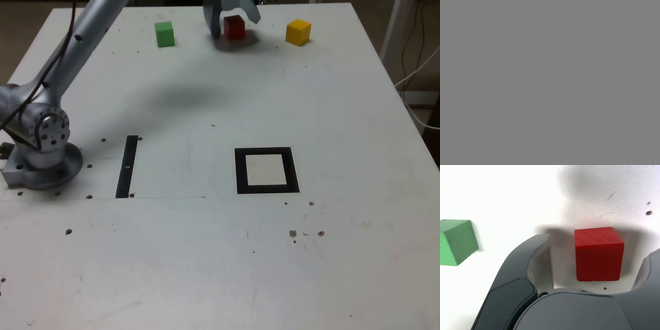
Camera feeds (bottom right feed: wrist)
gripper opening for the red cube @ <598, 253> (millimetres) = 40
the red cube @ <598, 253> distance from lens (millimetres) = 113
